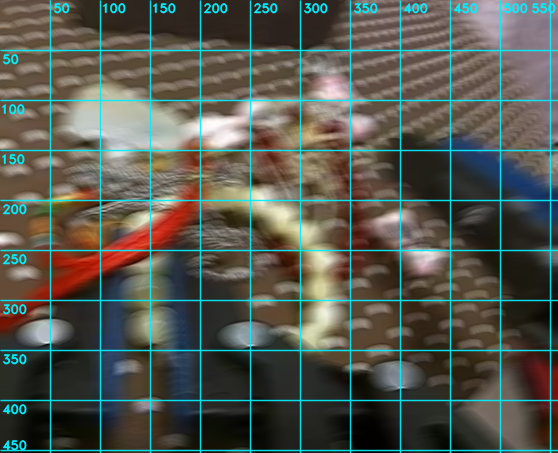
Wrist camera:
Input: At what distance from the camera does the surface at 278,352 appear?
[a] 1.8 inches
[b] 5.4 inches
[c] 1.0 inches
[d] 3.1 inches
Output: d
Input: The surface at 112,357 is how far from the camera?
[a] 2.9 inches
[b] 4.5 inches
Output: a
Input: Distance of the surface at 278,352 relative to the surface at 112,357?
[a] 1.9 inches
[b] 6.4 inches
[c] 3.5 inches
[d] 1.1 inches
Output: d
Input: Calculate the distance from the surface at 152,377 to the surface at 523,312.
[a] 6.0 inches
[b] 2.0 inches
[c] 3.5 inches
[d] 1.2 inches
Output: c
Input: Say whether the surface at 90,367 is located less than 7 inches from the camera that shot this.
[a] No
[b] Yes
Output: b
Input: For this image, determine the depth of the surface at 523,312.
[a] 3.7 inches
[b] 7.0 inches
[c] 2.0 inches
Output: a
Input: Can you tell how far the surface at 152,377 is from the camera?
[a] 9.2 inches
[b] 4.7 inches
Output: b
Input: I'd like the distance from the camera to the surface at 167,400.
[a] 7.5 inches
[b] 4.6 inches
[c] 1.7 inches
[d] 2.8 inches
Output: b
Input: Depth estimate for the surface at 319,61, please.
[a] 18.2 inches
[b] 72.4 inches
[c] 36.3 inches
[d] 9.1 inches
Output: d
